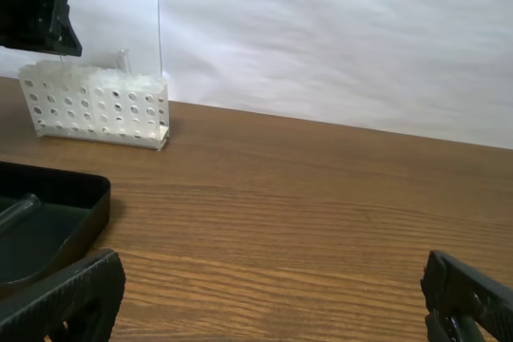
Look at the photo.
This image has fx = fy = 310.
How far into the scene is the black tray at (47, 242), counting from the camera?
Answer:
around 29.1 cm
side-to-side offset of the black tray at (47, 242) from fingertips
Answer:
22.4 cm to the left
